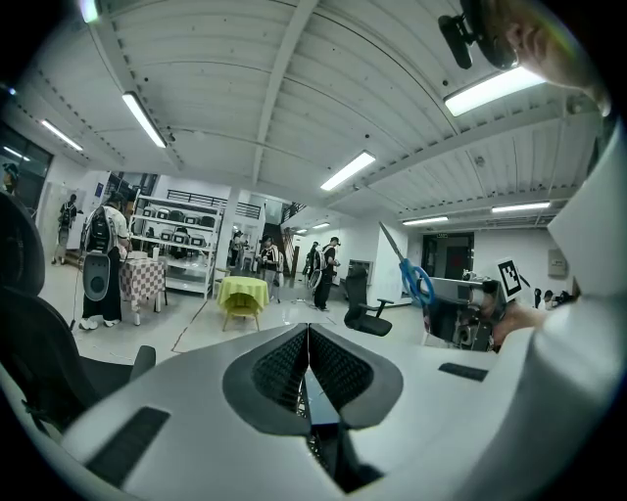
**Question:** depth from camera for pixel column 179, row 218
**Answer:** about 243.9 centimetres

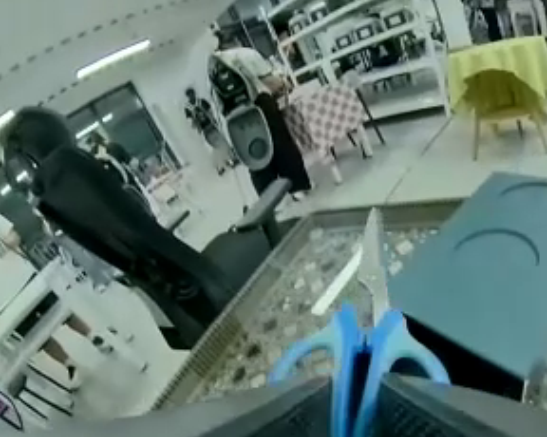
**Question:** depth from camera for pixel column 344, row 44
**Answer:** about 319.5 centimetres

